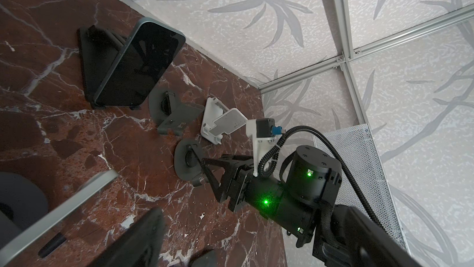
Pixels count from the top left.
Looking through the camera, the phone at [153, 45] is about 263mm away.
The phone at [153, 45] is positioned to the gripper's left.
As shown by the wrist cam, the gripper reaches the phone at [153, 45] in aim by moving up.
